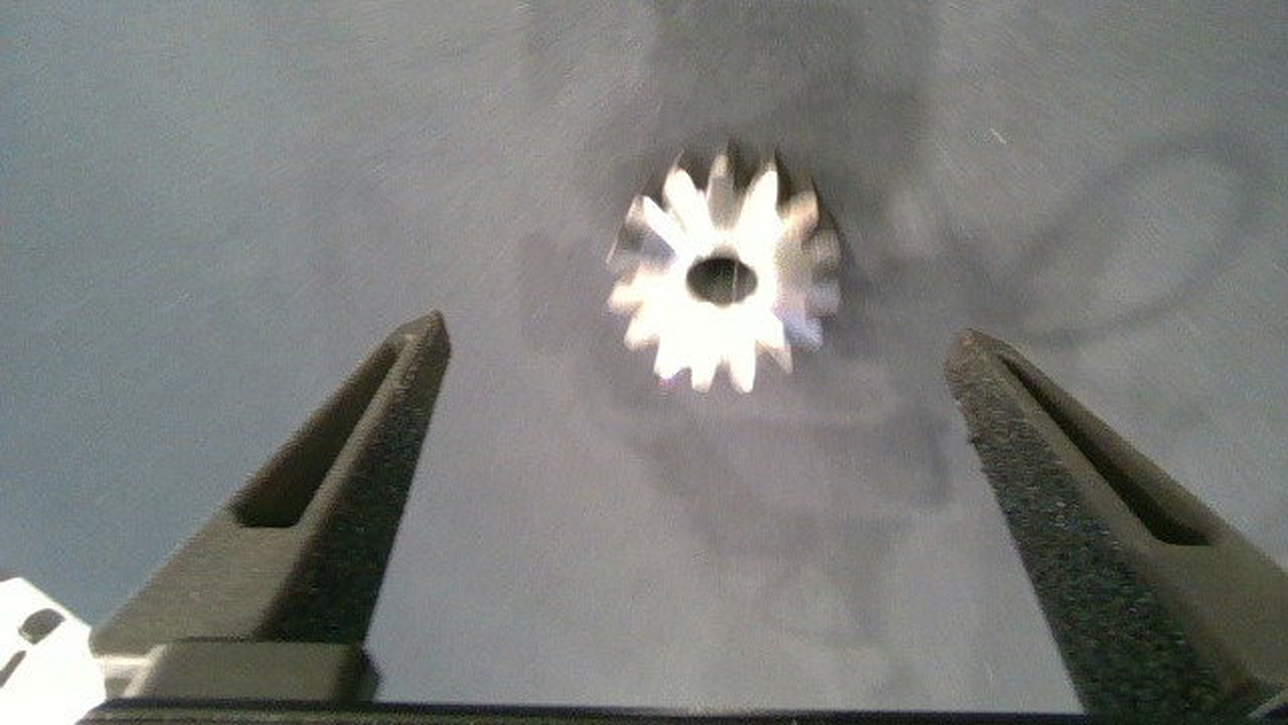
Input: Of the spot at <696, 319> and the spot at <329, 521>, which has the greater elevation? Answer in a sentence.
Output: The spot at <329, 521> is higher.
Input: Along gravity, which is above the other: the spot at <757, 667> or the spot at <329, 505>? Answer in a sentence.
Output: It's the spot at <329, 505>.
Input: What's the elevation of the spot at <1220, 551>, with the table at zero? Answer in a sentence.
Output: Its height is 10.2 centimetres.
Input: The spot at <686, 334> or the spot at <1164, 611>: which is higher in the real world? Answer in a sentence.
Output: It's the spot at <1164, 611>.
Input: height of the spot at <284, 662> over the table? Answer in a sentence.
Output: It's 13.2 centimetres up.
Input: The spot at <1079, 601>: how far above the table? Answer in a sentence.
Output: Its height is 10.0 centimetres.
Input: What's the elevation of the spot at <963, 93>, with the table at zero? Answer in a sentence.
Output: It's 0.0 centimetres up.
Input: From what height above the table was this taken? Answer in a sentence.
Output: It's 16.7 centimetres up.
